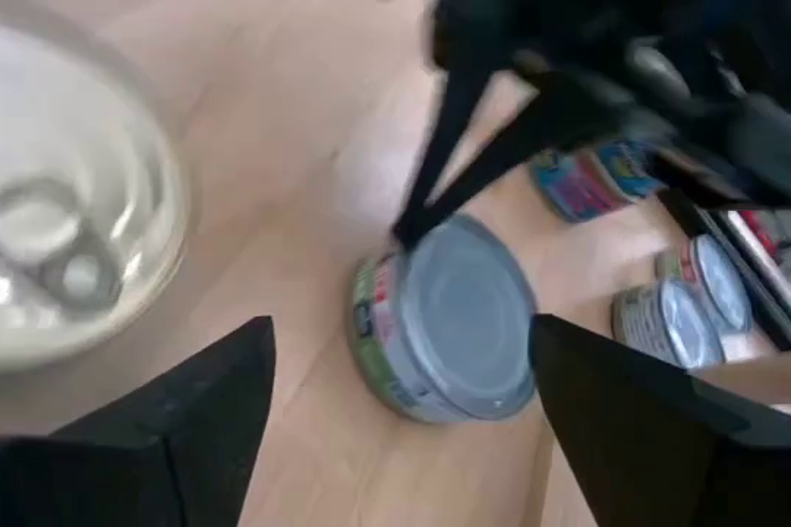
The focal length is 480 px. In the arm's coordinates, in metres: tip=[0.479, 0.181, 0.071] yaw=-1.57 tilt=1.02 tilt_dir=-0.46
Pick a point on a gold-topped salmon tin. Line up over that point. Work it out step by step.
Gold-topped salmon tin: at (24, 249)
Spot straight below the gripper: (256, 403)
Gap right in the picture ≈ -0.075 m
Gap up in the picture ≈ 0.015 m
Picture right, in the arm's axes = (cos(yaw), sin(yaw)) = (cos(-1.57), sin(-1.57)) = (0.001, -1.000)
Picture up, in the arm's axes = (-sin(yaw), cos(yaw)) = (1.000, 0.001)
Move = gap right × picture right + gap up × picture up = -0.075 × (0.001, -1.000) + 0.015 × (1.000, 0.001) = (0.015, 0.075) m
Goal = tip + move = (0.479, 0.181) + (0.015, 0.075) = (0.494, 0.256) m
Distance to move = √(0.015² + 0.075²) = 0.076 m
Lined up to begin with (within 0.02 m)? 0.076 ≥ 0.02, so no
